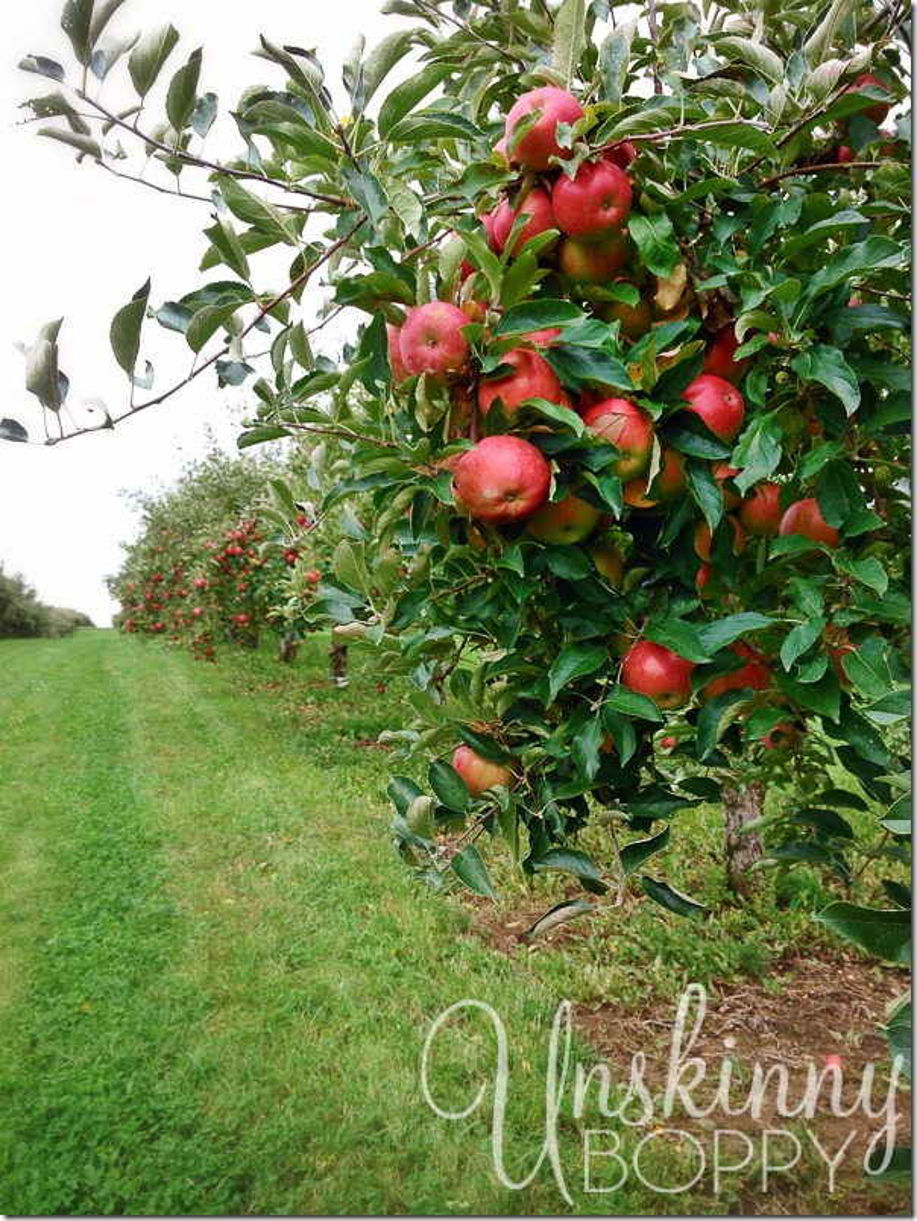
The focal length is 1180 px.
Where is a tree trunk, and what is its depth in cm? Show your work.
Position in the image: (737, 842)
Edge pixels: (737, 893), (746, 785)
Apparent span = √((746 - 737)² + (893 - 785)²) = 108 px
True span ≈ 25.8 cm
Depth = focal length × true span / apparent span = 1180 × 25.8 / 108 = 281.9 cm
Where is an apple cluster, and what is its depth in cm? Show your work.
Position in the image: (606, 415)
Edge pixels: (515, 105), (679, 706)
Apparent span = √((679 - 515)² + (706 - 105)²) = 623 px
True span ≈ 50.4 cm
Depth = focal length × true span / apparent span = 1180 × 50.4 / 623 = 95.5 cm
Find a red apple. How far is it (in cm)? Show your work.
Position in the image: (503, 479)
Edge pixels: (454, 483), (550, 476)
Apparent span = √((550 - 454)² + (483 - 476)²) = 96 px
True span ≈ 7.3 cm
Depth = focal length × true span / apparent span = 1180 × 7.3 / 96 = 89.7 cm
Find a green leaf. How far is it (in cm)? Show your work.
Position in the image: (857, 263)
Edge pixels: (806, 287), (899, 245)
Apparent span = √((899 - 806)² + (287 - 245)²) = 102 px
True span ≈ 8.2 cm
Depth = focal length × true span / apparent span = 1180 × 8.2 / 102 = 94.9 cm
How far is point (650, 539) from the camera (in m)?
1.029
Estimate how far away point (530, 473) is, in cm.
89.2
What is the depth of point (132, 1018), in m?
2.471
